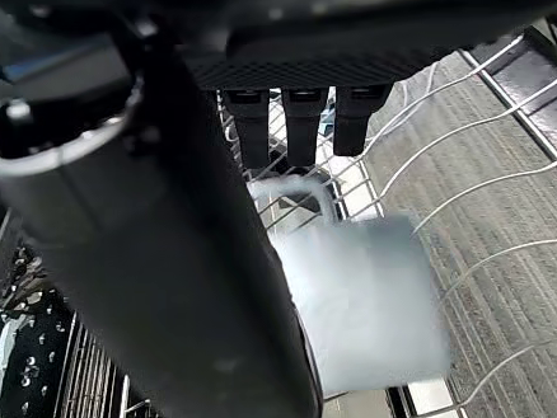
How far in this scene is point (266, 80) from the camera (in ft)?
0.260

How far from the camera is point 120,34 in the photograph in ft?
0.169

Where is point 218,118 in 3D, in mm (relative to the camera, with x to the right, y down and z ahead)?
(-10, -16, 65)

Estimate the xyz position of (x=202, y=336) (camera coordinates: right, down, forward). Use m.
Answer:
(-0.013, 0.021, 0.065)

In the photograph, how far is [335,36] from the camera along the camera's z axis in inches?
2.25

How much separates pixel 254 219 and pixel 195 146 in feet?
0.063

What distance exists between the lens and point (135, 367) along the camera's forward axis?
0.211 feet

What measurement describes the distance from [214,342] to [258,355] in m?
0.011

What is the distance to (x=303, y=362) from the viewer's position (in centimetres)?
8.7

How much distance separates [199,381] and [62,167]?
0.145 feet

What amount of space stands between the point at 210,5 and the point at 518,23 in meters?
0.045

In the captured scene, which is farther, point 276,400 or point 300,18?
point 276,400

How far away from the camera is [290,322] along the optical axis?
0.081 metres

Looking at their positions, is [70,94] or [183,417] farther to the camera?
[183,417]

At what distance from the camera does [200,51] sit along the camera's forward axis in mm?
59

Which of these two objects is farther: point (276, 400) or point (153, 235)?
point (276, 400)

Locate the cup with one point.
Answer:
(370, 303)

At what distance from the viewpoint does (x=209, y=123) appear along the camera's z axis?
0.059 m
